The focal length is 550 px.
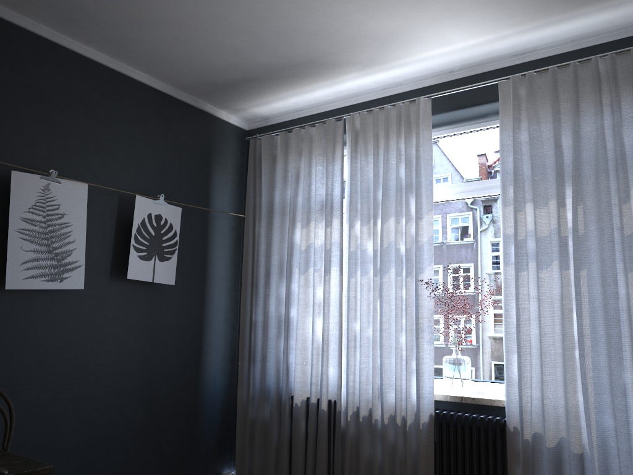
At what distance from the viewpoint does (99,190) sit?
3.59 m

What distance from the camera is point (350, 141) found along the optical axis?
3.99m

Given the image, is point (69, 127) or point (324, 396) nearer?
point (69, 127)

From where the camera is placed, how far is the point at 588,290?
9.61ft

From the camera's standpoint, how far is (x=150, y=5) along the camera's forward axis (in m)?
3.07

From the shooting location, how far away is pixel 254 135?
14.9 ft

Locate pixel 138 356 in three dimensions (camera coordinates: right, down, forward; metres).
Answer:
(-1.22, 0.75, 3.75)

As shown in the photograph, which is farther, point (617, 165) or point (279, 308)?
point (279, 308)

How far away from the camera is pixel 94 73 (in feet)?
11.9

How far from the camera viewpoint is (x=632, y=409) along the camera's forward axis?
2.75 meters

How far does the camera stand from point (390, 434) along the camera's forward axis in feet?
11.4

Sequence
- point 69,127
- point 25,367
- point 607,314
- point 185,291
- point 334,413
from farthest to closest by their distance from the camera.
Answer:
1. point 185,291
2. point 334,413
3. point 69,127
4. point 25,367
5. point 607,314

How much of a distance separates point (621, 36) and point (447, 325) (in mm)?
2059

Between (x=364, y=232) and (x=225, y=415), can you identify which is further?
(x=225, y=415)

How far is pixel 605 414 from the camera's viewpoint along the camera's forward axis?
2825 millimetres

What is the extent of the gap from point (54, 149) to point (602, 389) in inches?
134

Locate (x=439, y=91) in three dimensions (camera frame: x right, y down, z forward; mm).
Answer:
(860, -1081, 3824)

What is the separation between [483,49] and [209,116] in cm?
219

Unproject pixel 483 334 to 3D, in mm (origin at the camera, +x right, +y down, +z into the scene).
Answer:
(1108, 587, 3634)

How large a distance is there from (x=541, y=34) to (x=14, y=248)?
329cm

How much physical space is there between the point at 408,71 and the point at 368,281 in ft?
4.83

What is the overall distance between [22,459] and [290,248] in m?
2.43

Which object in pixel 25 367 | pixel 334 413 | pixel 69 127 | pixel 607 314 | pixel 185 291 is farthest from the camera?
pixel 185 291
